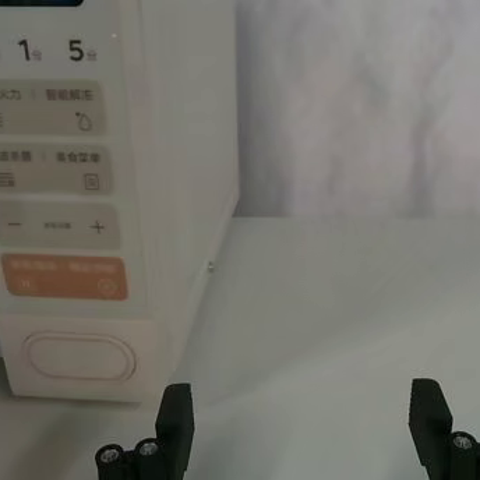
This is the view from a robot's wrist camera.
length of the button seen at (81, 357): 5.7 cm
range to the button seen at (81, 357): 27.3 cm
